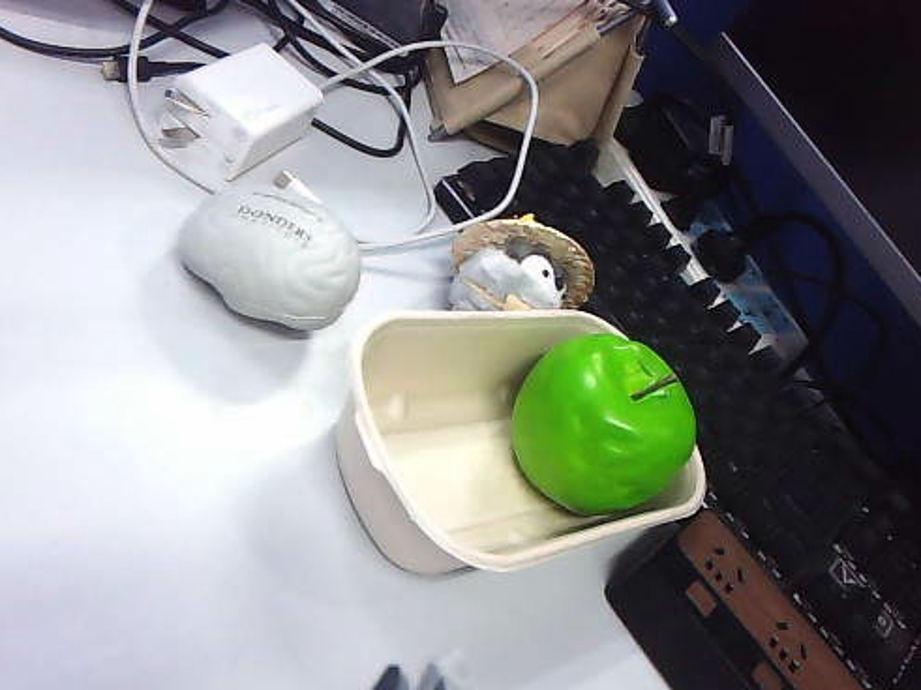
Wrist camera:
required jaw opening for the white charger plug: 5.0 cm
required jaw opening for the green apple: 7.9 cm
